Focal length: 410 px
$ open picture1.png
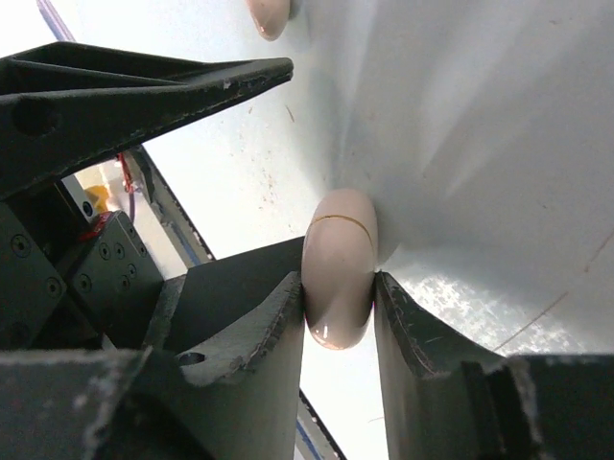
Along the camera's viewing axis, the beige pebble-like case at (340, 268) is 12.1 centimetres out.
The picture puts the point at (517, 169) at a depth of 9.6 centimetres.
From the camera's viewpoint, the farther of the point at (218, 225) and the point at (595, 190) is the point at (218, 225).
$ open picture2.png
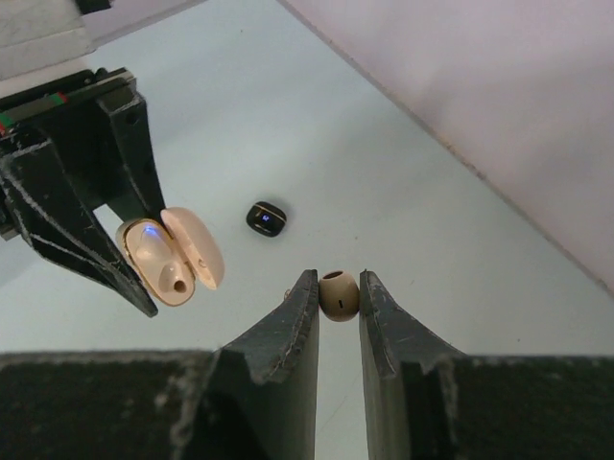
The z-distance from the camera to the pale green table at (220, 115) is 68.0 centimetres.
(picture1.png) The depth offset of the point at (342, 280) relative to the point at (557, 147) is 3.7 centimetres.
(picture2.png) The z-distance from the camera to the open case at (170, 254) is 23.1 centimetres.
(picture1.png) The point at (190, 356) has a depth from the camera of 7.7 centimetres.
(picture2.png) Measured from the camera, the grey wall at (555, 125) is 55.6 centimetres away.
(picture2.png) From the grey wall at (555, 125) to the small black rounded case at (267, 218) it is 43.1 centimetres.
